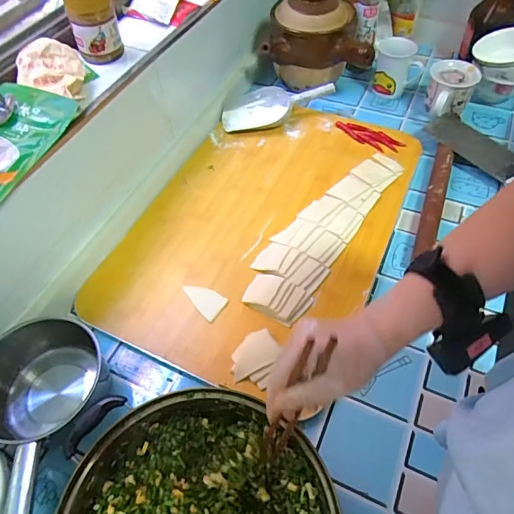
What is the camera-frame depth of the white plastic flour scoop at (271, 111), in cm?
84.4
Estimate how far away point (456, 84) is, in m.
0.79
